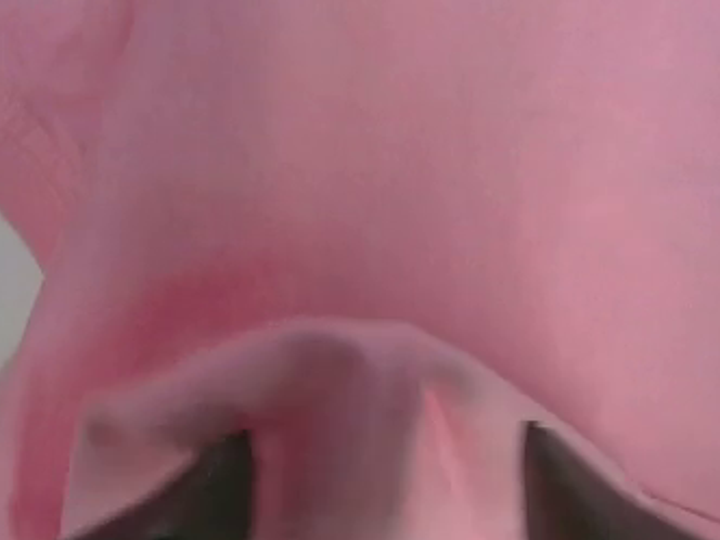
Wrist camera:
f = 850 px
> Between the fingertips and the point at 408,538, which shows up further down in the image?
The point at 408,538 is further down in the image.
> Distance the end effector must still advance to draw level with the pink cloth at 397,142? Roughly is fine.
The remaining forward travel before the fingers are even with the pink cloth at 397,142 is 139 mm.
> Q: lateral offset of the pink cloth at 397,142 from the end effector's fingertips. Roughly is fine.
Centering the tool tip on the pink cloth at 397,142 calls for a sideways translation of 3 mm to the right.
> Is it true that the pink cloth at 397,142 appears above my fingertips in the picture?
Yes.
